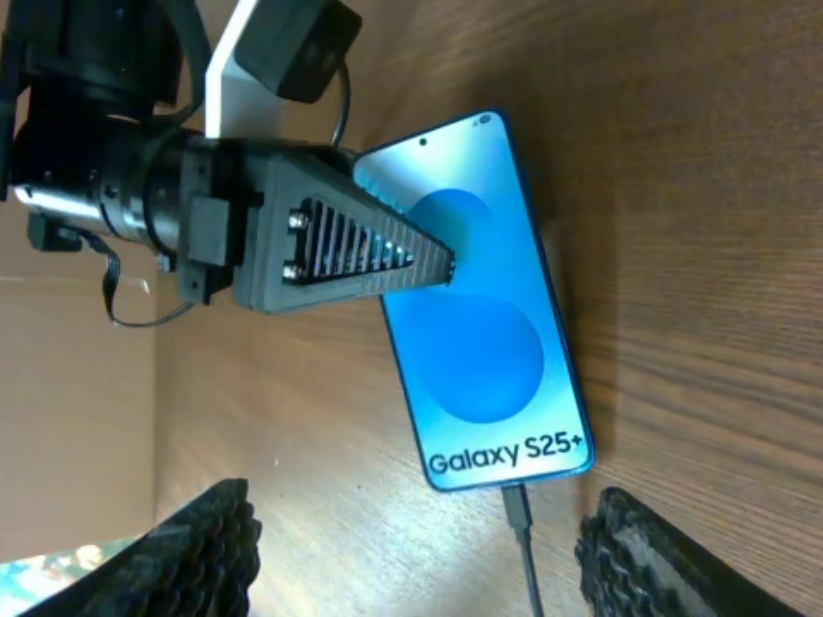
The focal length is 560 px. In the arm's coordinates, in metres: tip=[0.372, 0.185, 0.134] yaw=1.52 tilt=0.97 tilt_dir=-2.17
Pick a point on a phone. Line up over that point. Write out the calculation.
Phone: at (474, 326)
Going straight down, the gripper lands at: (765, 417)
Offset right in the picture ≈ -0.101 m
Offset up in the picture ≈ 0.029 m
Picture right, in the arm's axes = (cos(yaw), sin(yaw)) = (cos(1.52), sin(1.52)) = (0.051, 0.999)
Picture up, in the arm's axes = (-sin(yaw), cos(yaw)) = (-0.999, 0.051)
Move = offset right × picture right + offset up × picture up = -0.101 × (0.051, 0.999) + 0.029 × (-0.999, 0.051) = (-0.034, -0.099) m
Target = tip + move = (0.372, 0.185) + (-0.034, -0.099) = (0.338, 0.086) m
Length of the move = √((-0.034)² + (-0.099)²) = 0.105 m
Already lined up (within 0.02 m)? 0.105 ≥ 0.02, so no
